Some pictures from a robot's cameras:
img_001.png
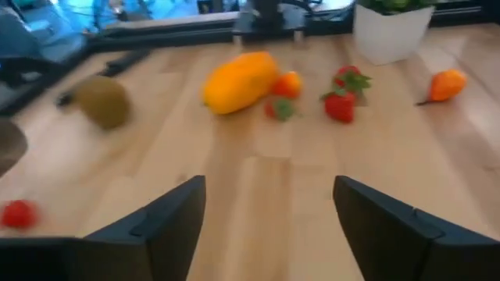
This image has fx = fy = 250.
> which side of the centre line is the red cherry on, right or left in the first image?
left
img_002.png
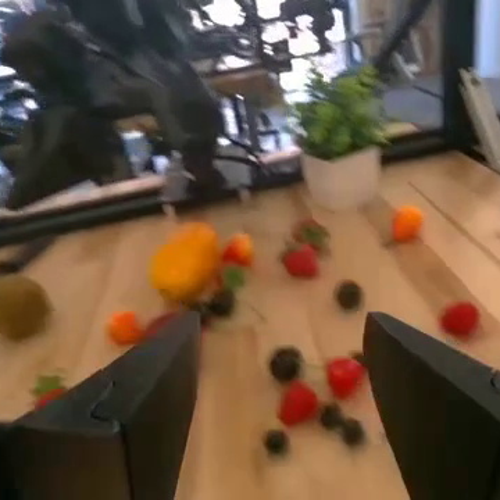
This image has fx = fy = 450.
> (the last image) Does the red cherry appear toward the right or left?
right
